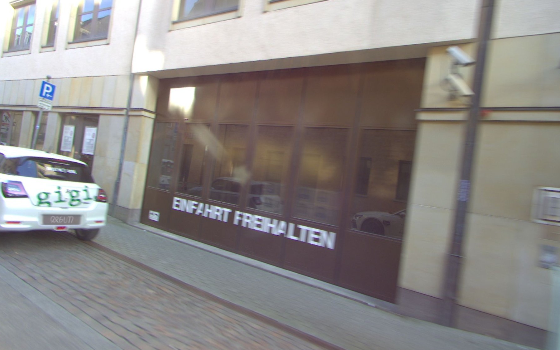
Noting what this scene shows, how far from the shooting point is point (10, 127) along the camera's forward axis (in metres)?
13.9

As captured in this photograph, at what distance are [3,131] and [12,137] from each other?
1.61 feet

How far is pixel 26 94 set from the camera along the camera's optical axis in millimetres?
11652

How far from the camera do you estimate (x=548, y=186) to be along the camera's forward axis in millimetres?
4015

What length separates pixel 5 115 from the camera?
14.0 m

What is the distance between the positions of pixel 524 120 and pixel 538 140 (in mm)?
310

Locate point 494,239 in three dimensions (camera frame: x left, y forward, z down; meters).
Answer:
(-2.95, 4.26, 0.86)

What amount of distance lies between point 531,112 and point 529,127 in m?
0.20

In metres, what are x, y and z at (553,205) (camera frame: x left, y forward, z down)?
(-3.48, 3.95, 0.38)

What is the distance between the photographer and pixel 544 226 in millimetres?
3997

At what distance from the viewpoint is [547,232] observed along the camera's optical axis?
13.1 feet

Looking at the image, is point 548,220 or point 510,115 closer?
point 548,220

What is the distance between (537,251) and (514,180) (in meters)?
0.91

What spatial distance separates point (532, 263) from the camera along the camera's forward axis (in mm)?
4029

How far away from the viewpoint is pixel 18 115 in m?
12.3

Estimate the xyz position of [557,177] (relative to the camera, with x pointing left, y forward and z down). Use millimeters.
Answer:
(-3550, 3986, 36)

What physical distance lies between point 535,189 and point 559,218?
0.42m

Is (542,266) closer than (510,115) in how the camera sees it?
Yes

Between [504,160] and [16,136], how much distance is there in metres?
16.0

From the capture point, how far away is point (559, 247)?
154 inches
